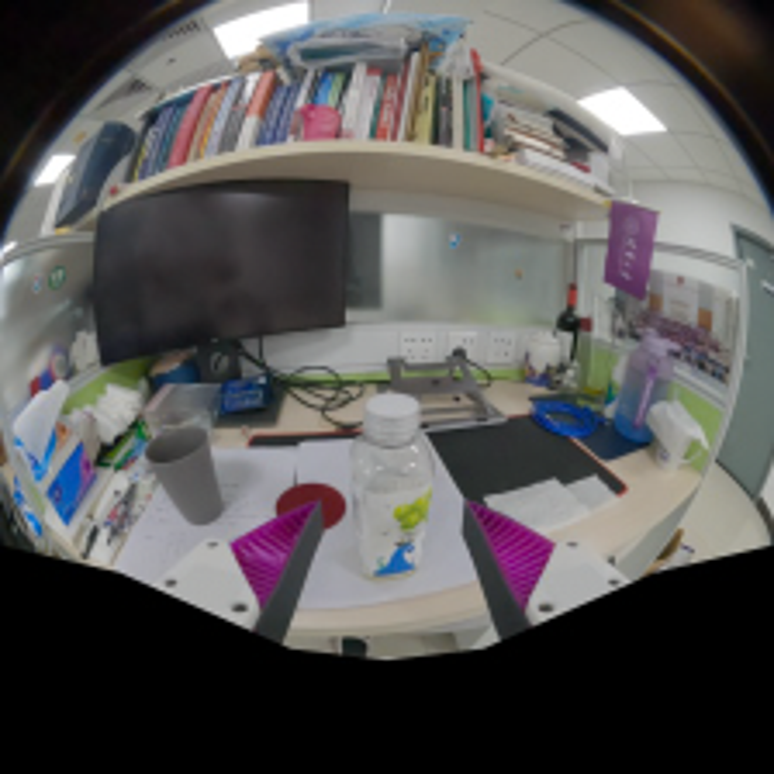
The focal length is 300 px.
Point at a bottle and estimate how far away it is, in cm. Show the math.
Pixel: (395, 485)
Opposite edges: (354, 483), (430, 483)
Size in pixels = 430 − 354 = 76 px
True size ≈ 5.1 cm
Depth = focal length × true size ÷ size in pixels = 300 × 5.1 ÷ 76 = 20.1 cm
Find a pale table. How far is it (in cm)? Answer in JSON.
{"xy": [589, 526], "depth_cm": 29.0}
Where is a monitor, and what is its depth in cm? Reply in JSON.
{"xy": [219, 264], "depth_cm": 47.2}
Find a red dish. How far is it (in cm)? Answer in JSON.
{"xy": [302, 492], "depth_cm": 36.7}
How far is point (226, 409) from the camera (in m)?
0.542
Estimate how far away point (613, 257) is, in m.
0.390
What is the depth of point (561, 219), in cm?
64.1
